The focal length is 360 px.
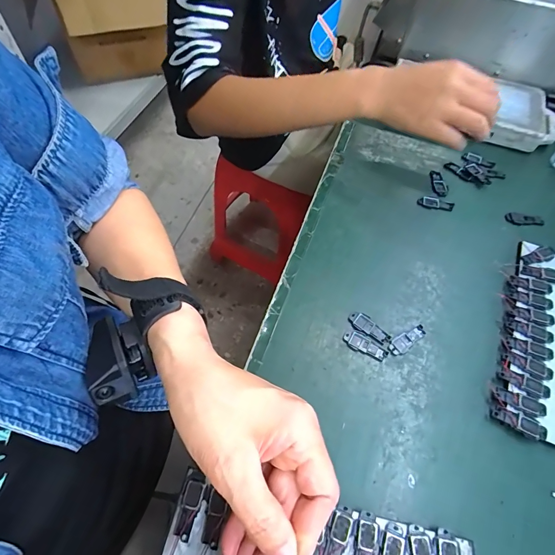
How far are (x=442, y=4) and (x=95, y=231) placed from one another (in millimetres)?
513

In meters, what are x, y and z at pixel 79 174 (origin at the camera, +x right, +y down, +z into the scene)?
(-0.150, -0.079, 0.272)

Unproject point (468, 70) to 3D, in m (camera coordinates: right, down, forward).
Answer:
(0.196, -0.213, 0.367)

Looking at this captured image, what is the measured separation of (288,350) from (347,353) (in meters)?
0.051

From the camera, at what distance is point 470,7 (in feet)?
1.495

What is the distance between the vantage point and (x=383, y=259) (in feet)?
1.212

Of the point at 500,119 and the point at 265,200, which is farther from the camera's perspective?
the point at 265,200

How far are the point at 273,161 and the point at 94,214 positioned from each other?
0.513 meters

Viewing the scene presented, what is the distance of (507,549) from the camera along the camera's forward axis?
25.0 cm

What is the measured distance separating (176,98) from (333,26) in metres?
0.390

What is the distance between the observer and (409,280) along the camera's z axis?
0.357m

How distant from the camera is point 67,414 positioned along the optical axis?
0.771 ft

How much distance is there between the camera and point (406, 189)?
431 mm

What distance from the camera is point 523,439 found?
285mm

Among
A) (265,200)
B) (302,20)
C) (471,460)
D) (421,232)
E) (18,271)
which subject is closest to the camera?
(18,271)

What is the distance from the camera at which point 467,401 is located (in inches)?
11.81

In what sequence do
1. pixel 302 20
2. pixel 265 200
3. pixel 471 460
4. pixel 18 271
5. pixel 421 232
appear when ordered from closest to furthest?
pixel 18 271 < pixel 471 460 < pixel 421 232 < pixel 302 20 < pixel 265 200

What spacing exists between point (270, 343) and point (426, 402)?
140mm

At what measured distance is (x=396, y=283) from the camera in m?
0.355

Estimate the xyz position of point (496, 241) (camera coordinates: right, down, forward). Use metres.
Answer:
(0.235, -0.039, 0.382)

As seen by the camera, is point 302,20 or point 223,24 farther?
point 302,20

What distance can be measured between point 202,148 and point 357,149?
1.118 m

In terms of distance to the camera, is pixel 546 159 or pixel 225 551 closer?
pixel 225 551
